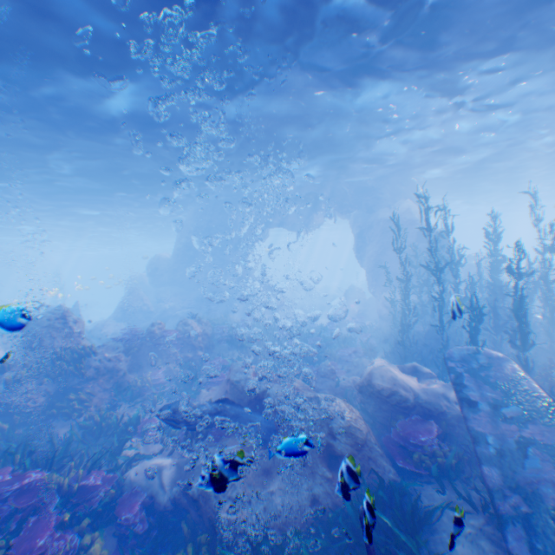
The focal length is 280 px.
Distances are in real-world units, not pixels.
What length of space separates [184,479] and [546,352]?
1501cm

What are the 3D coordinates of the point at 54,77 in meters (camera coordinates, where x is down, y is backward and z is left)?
(-6.85, -9.51, 7.65)

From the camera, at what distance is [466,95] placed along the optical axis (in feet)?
41.4

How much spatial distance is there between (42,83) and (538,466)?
700 inches

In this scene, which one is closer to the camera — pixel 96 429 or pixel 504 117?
pixel 96 429

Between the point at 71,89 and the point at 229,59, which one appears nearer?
the point at 229,59

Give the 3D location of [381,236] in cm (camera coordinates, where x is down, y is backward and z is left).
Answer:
(-349, -2350, -878)

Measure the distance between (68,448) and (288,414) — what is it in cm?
685

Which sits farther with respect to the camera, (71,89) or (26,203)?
(26,203)

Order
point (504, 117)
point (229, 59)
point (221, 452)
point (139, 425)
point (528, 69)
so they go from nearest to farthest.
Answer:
point (221, 452)
point (229, 59)
point (139, 425)
point (528, 69)
point (504, 117)

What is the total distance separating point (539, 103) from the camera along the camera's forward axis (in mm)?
13812

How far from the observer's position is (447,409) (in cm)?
843

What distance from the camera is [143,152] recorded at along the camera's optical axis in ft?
51.0

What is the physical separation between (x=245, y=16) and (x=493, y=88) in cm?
1131

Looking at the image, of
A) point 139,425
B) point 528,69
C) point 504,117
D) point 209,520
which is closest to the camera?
point 209,520

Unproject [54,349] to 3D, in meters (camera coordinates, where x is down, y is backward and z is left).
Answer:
(3.04, -11.65, 9.37)

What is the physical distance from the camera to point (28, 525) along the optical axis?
18.7 feet

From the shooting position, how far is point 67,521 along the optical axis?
245 inches

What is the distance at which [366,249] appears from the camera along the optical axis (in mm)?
24844

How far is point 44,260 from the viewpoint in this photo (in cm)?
4800

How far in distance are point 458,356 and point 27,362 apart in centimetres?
1517

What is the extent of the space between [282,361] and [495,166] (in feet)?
80.2

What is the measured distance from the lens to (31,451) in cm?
741
